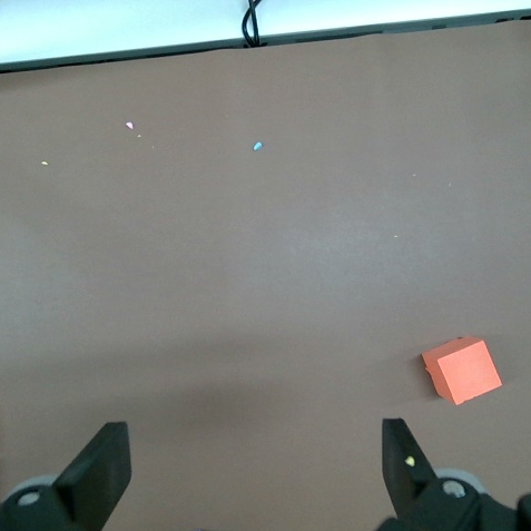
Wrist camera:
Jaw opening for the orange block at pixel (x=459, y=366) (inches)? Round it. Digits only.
3

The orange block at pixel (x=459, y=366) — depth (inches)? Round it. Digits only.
20

